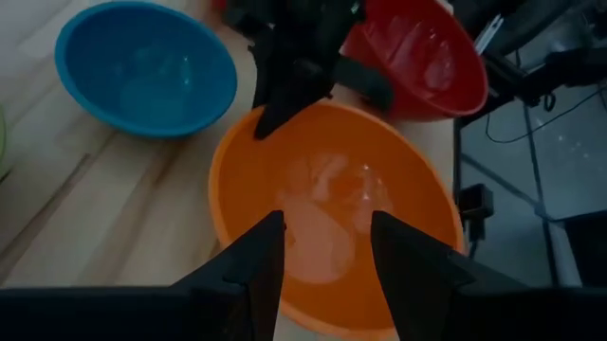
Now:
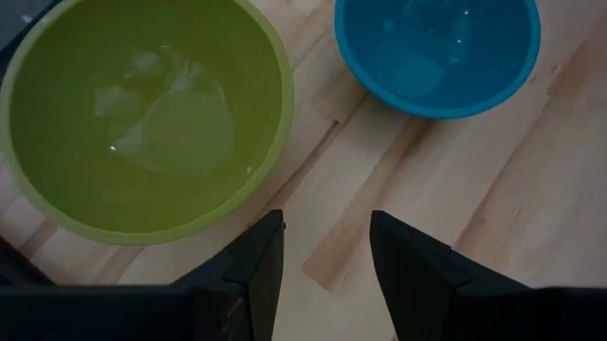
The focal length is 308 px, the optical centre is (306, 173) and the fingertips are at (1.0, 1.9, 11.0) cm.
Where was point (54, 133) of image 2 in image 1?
out of view
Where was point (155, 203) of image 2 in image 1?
out of view
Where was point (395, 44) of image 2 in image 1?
[133, 86]
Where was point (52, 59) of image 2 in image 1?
out of view
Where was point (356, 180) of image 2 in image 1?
[115, 204]
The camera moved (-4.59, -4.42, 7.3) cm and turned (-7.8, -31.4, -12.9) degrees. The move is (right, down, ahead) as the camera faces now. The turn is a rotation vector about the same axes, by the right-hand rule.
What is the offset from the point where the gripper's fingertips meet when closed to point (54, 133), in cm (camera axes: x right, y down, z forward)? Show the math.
Same point in image 1: out of view, so can't triangulate
Depth by eye: about 21.9 cm
Right of the camera: about -18.1 cm
Down from the camera: about -2.9 cm
Offset = (right, down, depth) - fingertips = (-18.1, -2.9, 21.9) - (1.0, 1.9, 11.0) = (-19.1, -4.8, 10.9) cm
If I closed now, would that point be between the fingertips? no
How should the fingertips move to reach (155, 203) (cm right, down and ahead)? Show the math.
Same point in image 1: out of view, so can't triangulate
Depth by eye: about 23.3 cm
Right of the camera = (x - centre x) * depth / focal length = (155 - 306) * 23.3 / 308 = -11.4 cm
Down from the camera = (y - centre y) * depth / focal length = (203 - 173) * 23.3 / 308 = 2.3 cm
Offset = (right, down, depth) - fingertips = (-11.4, 2.3, 23.3) - (1.0, 1.9, 11.0) = (-12.4, 0.4, 12.3) cm
If I closed now, would that point be between the fingertips? no
